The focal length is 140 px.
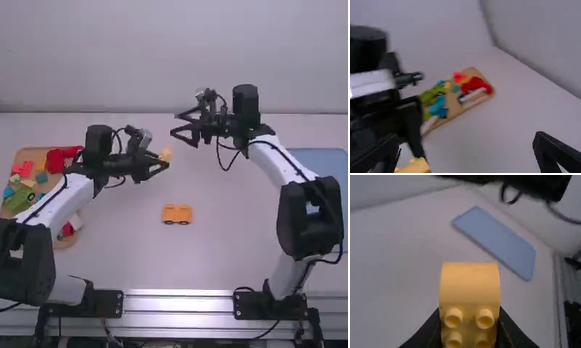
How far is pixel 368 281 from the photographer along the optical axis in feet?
0.93

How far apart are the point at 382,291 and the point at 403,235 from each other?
182mm

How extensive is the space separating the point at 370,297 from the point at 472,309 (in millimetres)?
276

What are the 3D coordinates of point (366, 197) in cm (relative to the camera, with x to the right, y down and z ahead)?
(-29.5, -19.0, 40.3)

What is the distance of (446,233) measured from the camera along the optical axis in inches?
19.54

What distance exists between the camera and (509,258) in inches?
22.82

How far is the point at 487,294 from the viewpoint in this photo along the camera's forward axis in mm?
73

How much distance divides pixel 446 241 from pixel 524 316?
34.0cm

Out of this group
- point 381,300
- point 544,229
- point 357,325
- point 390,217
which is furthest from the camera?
point 544,229

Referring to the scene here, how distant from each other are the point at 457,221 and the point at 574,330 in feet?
1.79

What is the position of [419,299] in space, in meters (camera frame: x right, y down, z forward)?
(-0.108, 0.082, 0.309)

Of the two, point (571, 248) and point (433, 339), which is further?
point (571, 248)

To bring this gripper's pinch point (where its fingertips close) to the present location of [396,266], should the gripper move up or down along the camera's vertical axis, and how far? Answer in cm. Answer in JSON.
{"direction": "up", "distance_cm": 2.6}

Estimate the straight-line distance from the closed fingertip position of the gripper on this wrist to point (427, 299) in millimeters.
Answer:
247

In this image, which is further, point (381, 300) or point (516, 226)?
point (516, 226)

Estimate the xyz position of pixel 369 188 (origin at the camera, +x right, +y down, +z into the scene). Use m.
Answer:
(-0.281, -0.212, 0.396)

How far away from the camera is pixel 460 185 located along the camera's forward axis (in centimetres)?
84.7

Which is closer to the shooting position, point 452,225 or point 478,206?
point 452,225

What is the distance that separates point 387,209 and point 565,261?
87.7cm

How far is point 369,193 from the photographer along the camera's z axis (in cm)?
40.4

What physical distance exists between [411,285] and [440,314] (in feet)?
0.89

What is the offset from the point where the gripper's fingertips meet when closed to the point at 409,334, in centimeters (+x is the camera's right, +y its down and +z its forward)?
(-11.1, 9.9, 16.7)

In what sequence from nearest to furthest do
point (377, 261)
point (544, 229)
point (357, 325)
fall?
point (357, 325) → point (377, 261) → point (544, 229)

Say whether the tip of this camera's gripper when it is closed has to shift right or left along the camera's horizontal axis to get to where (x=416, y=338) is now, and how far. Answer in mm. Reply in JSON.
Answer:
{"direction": "left", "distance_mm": 22}

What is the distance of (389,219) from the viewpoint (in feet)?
1.36

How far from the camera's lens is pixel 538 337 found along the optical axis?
402mm

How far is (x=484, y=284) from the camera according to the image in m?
0.07
